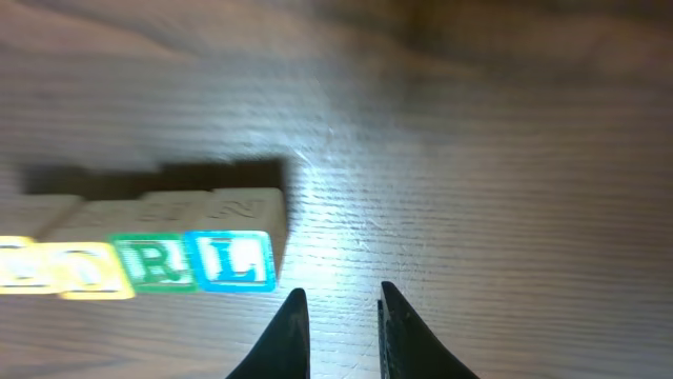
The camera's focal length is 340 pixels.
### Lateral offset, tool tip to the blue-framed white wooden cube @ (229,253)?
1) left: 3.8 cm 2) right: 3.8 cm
1

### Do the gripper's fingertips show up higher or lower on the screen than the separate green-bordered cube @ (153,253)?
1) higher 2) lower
2

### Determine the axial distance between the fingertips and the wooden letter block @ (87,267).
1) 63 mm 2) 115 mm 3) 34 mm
3

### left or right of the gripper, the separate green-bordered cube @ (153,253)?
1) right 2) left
2

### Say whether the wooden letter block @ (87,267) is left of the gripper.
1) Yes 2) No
1

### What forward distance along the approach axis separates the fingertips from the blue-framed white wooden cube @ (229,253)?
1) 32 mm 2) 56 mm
1

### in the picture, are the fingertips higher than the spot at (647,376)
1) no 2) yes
2

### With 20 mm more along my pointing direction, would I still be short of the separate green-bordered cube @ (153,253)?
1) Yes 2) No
1

